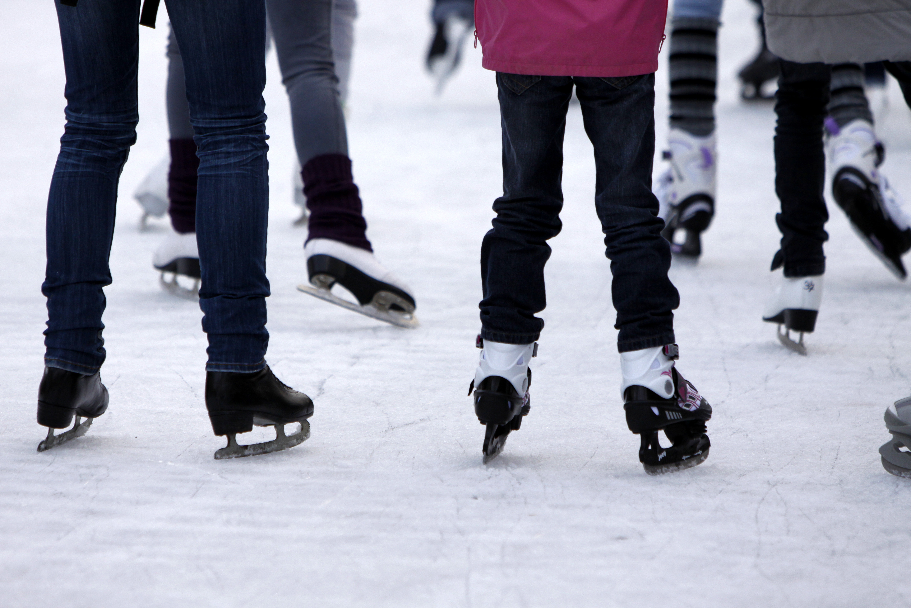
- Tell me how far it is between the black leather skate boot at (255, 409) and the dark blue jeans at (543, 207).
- about 0.64 m
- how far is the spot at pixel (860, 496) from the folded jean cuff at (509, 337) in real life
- about 0.68 m
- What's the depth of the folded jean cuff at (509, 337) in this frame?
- about 2.80 m
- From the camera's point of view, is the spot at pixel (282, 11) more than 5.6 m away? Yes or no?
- no
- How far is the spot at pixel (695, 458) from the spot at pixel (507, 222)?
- about 0.55 m
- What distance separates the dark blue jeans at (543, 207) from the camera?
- about 2.81 m
